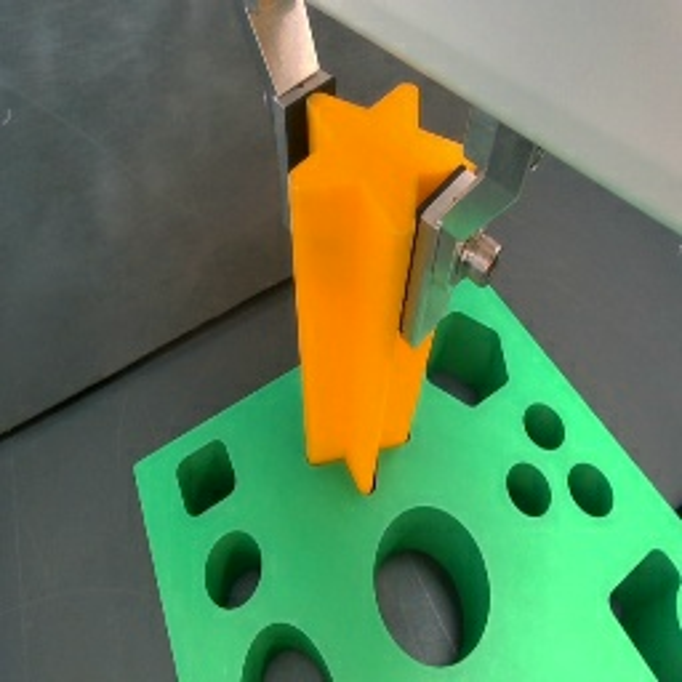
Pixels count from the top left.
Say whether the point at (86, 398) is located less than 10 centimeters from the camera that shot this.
No.
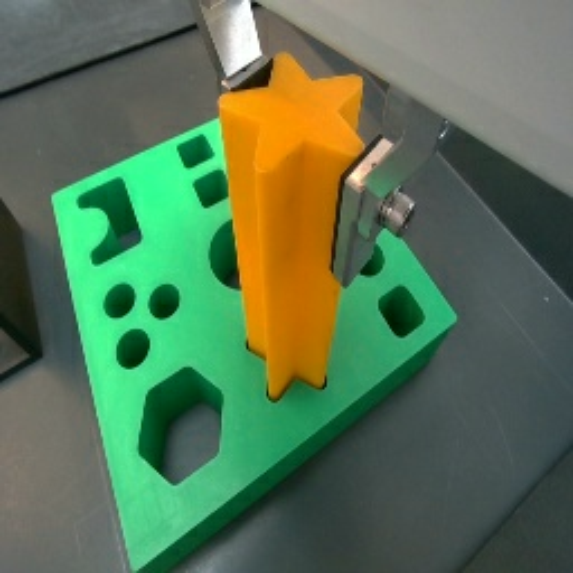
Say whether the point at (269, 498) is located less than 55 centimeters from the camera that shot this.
Yes.
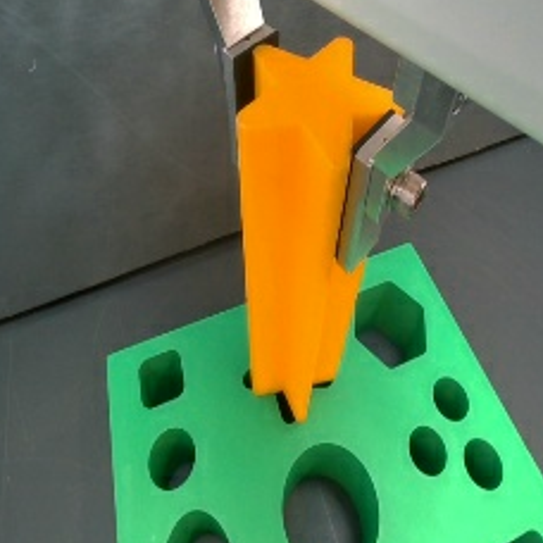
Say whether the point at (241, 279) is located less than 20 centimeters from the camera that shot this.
No.
